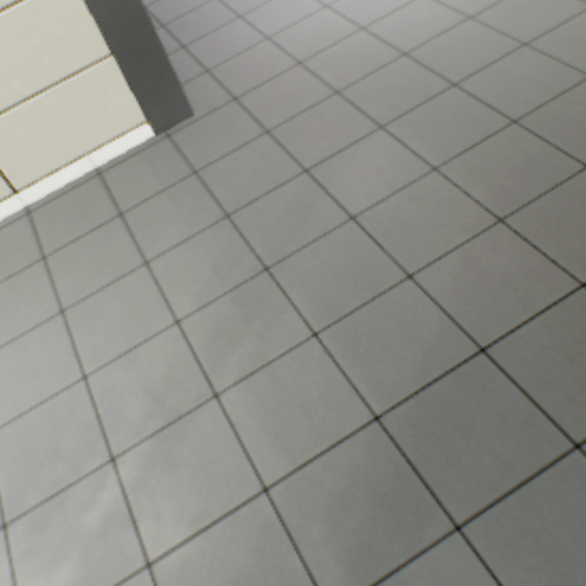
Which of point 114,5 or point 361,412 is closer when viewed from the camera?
point 361,412

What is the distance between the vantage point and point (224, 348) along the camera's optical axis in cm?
310

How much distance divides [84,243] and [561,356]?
102 inches

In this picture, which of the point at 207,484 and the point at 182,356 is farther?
the point at 182,356

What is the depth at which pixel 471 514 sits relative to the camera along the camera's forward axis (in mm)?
2362

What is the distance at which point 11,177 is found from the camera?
4125mm

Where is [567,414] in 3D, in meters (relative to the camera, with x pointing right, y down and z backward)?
(0.97, 0.42, -2.48)

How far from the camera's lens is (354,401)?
2.75 metres

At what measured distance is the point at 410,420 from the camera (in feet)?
8.64

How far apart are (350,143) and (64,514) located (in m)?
2.34

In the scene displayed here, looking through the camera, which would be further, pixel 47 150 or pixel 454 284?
pixel 47 150

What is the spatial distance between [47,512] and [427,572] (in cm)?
153

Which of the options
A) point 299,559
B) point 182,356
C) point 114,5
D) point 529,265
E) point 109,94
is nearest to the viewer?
point 299,559

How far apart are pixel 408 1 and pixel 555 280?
262 centimetres

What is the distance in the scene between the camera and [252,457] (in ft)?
8.93

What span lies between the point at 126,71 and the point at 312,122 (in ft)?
3.82

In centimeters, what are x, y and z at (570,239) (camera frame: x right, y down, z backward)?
(119, -24, -295)

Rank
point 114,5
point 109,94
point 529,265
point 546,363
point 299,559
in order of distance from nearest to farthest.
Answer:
1. point 299,559
2. point 546,363
3. point 529,265
4. point 114,5
5. point 109,94

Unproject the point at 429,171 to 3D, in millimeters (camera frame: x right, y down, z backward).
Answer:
(692, -630, -3459)

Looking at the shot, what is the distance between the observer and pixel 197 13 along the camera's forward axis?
5355 mm

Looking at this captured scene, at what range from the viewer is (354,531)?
95.8 inches

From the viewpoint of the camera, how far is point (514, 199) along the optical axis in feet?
10.4

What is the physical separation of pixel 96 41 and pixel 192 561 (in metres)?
2.88
